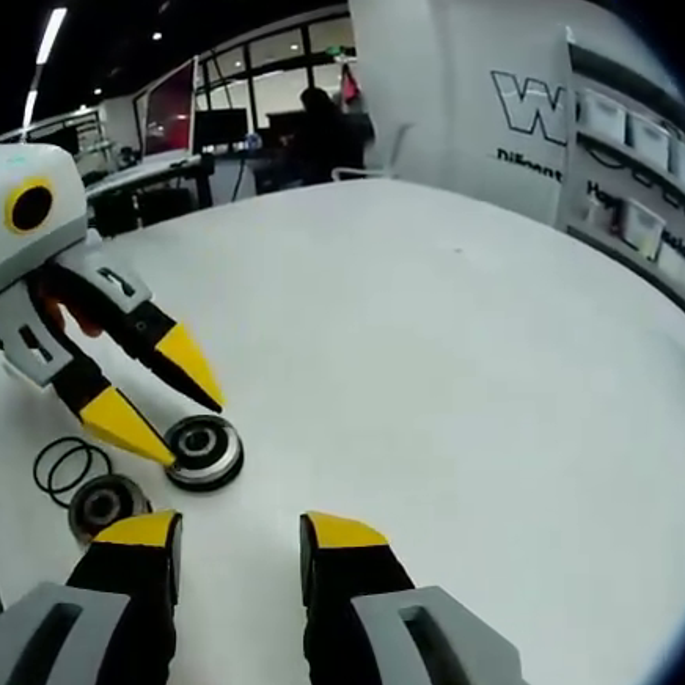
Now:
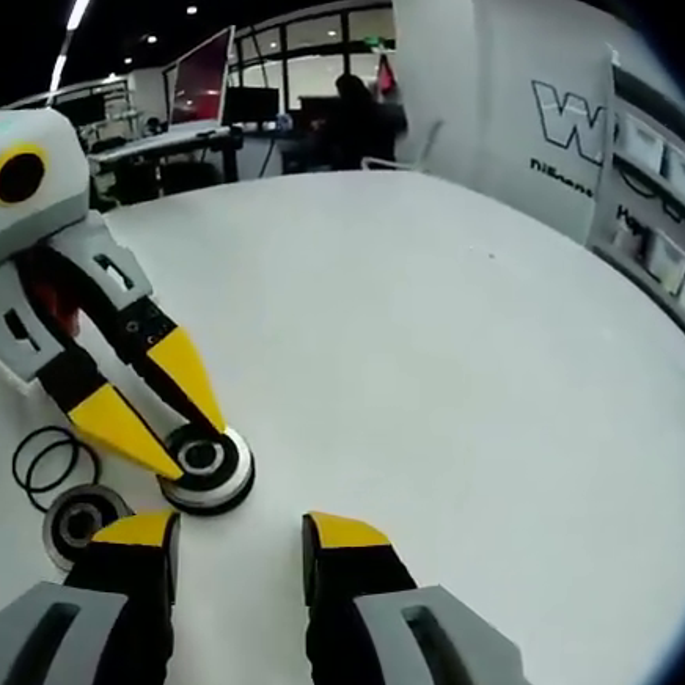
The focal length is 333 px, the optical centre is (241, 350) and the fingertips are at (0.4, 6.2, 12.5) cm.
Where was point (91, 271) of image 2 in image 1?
[97, 282]
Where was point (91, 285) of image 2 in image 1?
[98, 294]
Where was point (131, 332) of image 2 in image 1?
[140, 330]
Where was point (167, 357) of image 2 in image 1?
[172, 349]
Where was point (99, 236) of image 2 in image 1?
[99, 253]
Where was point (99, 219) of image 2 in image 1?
[97, 238]
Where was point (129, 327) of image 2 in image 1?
[138, 326]
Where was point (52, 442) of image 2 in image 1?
[68, 450]
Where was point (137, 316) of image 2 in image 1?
[143, 317]
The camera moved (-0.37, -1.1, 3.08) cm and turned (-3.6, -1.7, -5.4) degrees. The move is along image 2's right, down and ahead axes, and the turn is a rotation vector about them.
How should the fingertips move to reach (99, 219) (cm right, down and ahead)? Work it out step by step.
Match in image 1: (97, 238)
Lens distortion: too large to triangulate
Estimated depth ~ 15.2 cm
Right of the camera ~ -7.3 cm
Down from the camera ~ -6.8 cm
Offset = (right, down, depth) - fingertips = (-7.3, -6.8, 15.2) - (0.4, 6.2, 12.5) = (-7.7, -13.0, 2.7) cm
Between the fingers? no
